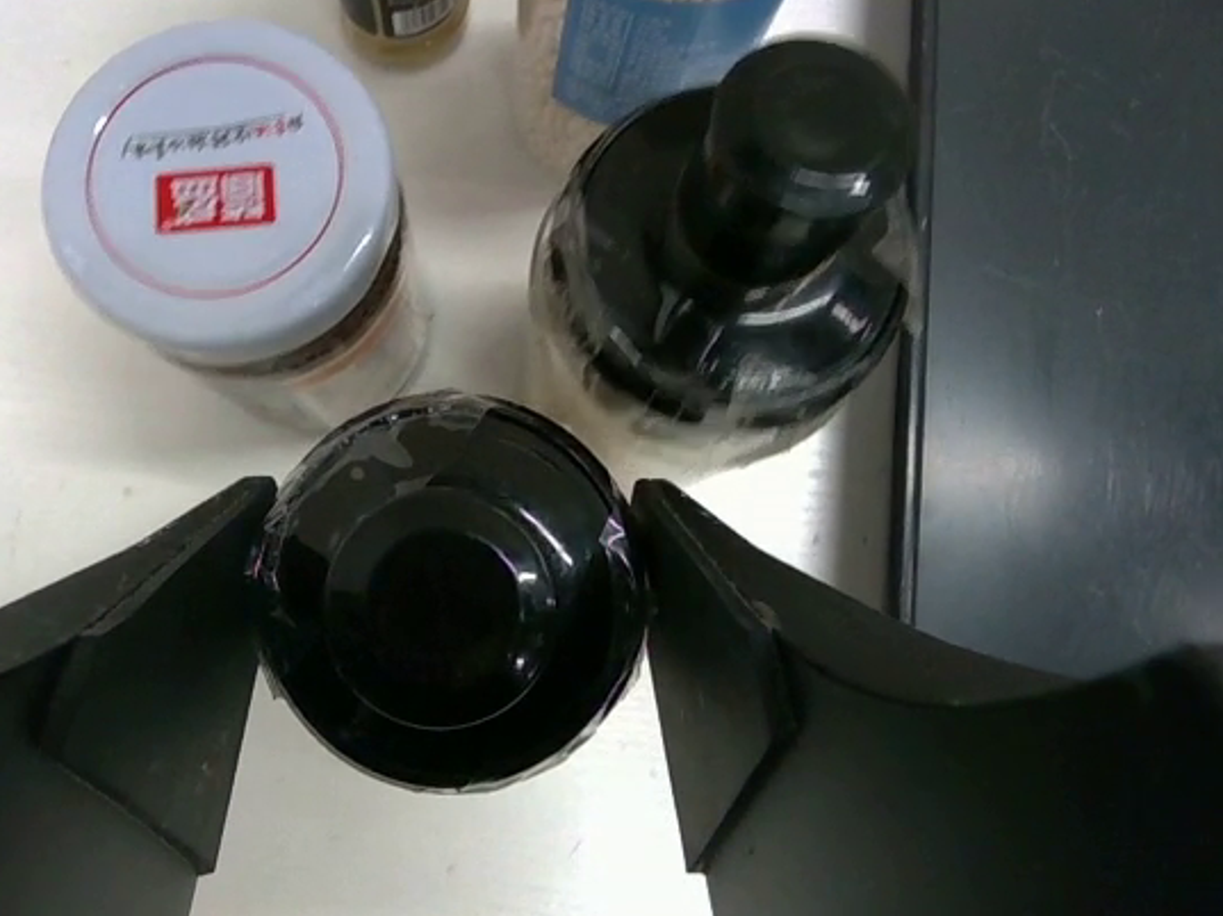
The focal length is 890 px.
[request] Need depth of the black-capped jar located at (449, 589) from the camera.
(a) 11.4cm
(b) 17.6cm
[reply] (a) 11.4cm
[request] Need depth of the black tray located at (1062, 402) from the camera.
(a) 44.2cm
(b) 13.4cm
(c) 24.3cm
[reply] (c) 24.3cm
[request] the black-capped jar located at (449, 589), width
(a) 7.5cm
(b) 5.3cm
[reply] (b) 5.3cm
